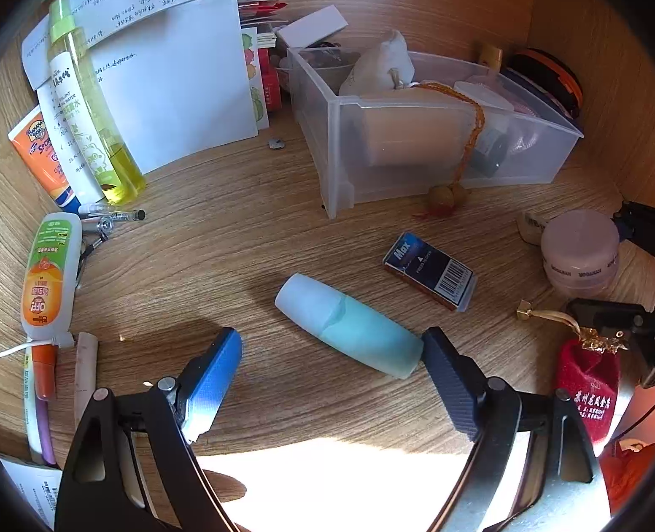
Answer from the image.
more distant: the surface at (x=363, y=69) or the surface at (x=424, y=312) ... The surface at (x=363, y=69).
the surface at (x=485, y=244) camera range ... 14.8 cm.
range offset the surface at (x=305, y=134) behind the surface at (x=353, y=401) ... 10.1 cm.
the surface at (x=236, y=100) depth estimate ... 18.4 cm.
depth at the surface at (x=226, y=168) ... 19.3 cm.
